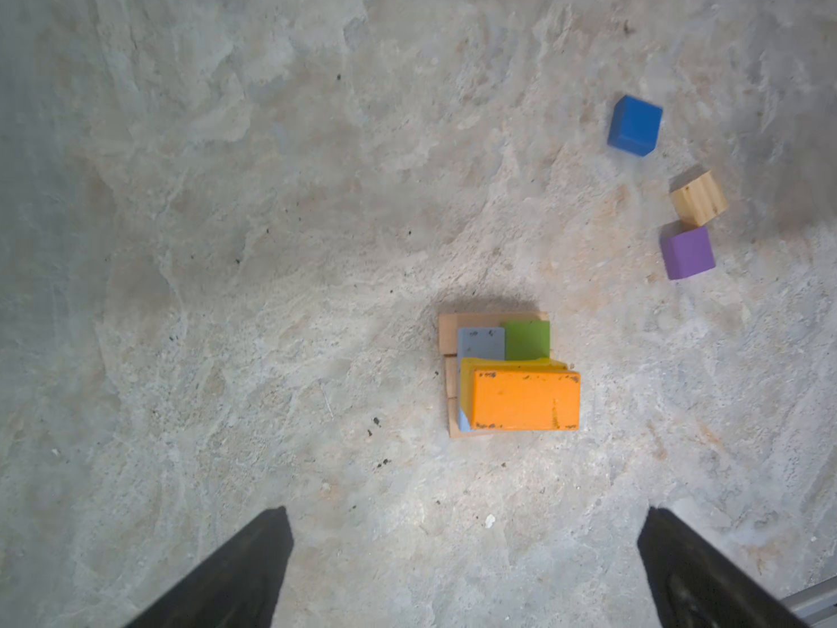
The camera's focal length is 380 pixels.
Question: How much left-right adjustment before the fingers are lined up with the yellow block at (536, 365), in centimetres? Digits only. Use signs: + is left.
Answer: -4.2

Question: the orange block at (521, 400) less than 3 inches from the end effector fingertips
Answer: No

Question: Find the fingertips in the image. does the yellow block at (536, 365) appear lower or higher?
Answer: Higher

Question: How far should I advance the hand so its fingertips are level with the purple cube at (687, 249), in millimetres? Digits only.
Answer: 203

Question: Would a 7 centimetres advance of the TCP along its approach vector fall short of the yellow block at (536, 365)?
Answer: Yes

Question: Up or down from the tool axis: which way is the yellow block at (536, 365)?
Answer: down

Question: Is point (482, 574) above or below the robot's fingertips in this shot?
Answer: Below

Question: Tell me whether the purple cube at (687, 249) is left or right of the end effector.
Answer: right

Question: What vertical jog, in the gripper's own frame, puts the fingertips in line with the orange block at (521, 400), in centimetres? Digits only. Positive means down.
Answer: 3.8

